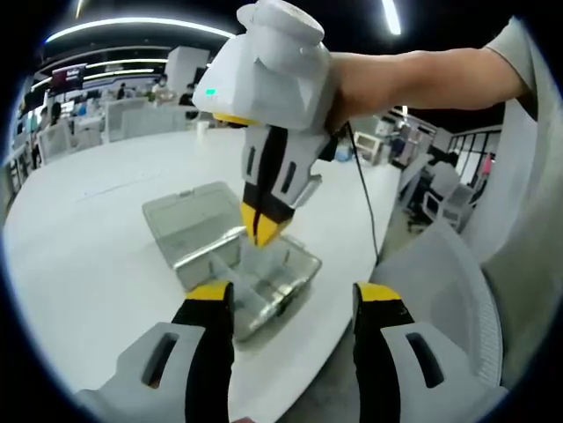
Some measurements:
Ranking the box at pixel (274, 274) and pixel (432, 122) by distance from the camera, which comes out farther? pixel (432, 122)
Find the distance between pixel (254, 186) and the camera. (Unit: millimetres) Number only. 167
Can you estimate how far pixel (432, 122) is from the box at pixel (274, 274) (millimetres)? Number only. 5855
